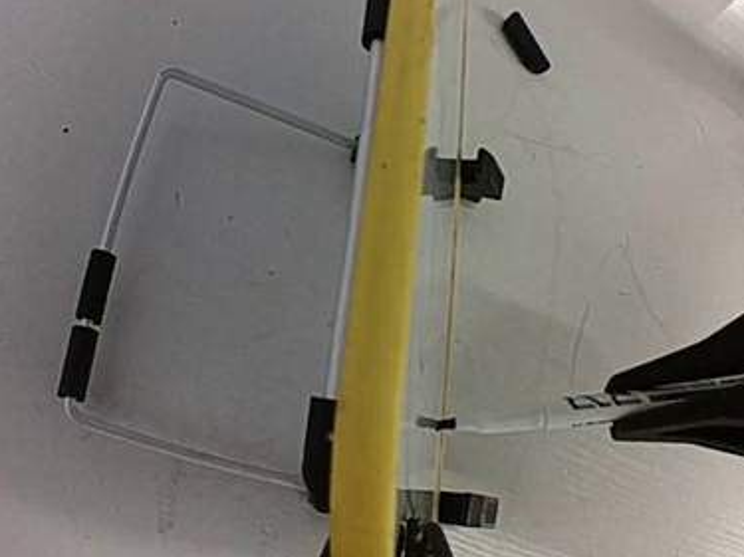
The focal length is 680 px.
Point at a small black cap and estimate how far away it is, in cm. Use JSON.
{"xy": [522, 40], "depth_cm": 40.5}
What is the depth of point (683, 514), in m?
0.309
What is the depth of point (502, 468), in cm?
28.3
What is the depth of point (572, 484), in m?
0.292
